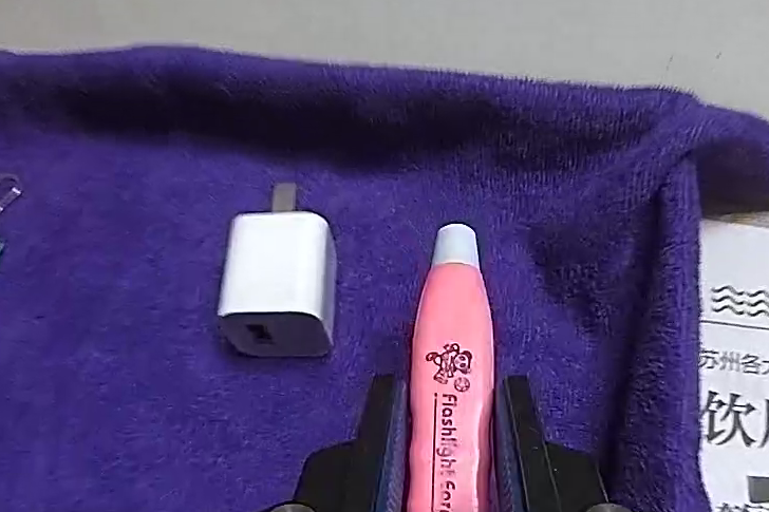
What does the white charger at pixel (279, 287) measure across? 0.028 m
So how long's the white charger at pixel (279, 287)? 0.046 m
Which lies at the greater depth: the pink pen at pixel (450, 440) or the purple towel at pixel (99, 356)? the purple towel
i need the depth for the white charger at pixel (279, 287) 0.149 m
